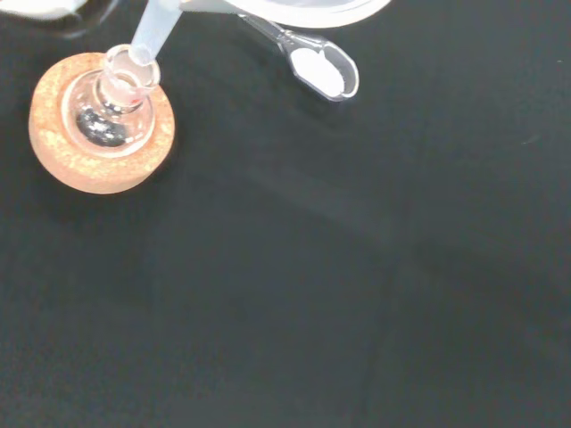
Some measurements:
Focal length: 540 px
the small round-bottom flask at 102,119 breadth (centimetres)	8.0
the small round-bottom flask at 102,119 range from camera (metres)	0.297
